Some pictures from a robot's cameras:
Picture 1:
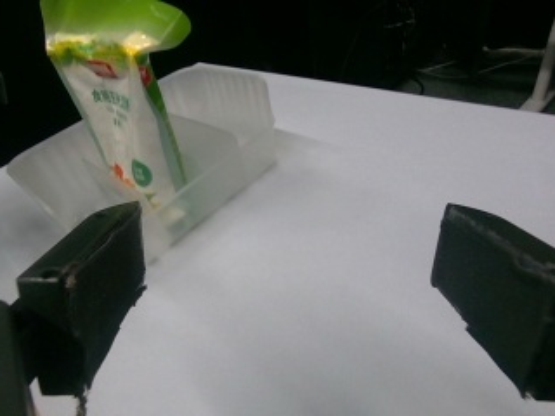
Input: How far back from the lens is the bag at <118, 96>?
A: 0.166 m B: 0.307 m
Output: B
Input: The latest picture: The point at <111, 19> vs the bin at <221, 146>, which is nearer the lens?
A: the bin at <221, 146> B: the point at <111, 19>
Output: B
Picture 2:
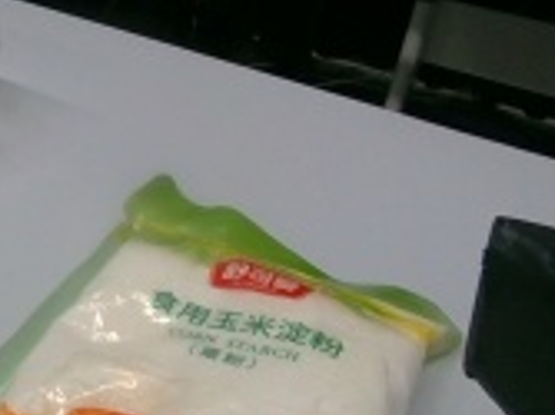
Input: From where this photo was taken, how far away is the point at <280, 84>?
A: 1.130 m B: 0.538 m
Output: B
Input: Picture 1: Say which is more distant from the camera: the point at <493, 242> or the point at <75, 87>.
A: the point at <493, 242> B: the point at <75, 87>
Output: B
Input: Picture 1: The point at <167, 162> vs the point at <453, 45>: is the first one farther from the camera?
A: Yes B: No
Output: B
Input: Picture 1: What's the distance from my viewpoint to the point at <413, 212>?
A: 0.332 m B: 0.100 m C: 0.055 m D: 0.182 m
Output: A
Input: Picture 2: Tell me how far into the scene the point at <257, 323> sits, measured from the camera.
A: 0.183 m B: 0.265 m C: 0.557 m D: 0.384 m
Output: B
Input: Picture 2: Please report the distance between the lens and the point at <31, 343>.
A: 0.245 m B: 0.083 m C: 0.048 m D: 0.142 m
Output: A
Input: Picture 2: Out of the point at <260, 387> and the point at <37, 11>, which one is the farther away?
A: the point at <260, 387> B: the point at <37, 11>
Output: B
